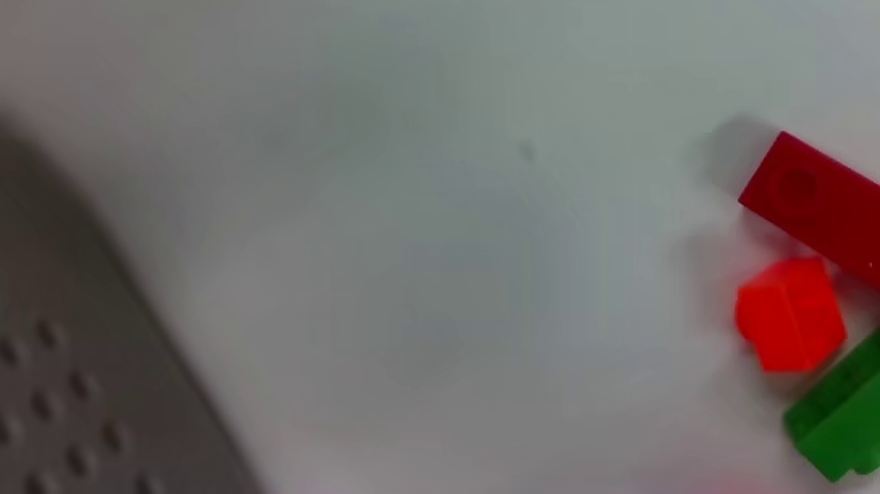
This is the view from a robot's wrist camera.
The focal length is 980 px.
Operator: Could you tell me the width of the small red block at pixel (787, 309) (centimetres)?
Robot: About 1.7 cm across.
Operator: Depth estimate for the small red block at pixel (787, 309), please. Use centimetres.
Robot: 17.1 cm.
